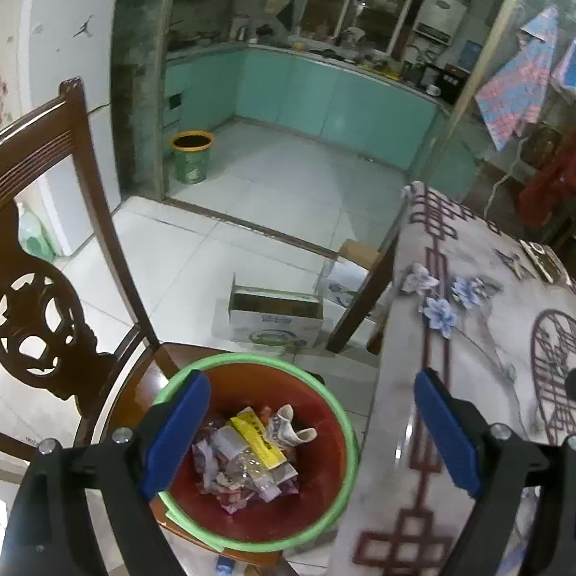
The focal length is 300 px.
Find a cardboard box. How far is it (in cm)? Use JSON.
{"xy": [267, 317], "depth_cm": 98.0}
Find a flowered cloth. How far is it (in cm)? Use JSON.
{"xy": [509, 101], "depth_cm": 67.7}
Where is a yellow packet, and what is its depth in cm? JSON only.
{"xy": [246, 422], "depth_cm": 45.6}
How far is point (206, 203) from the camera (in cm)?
152.8
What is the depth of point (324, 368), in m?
1.109
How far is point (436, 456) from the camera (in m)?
0.259
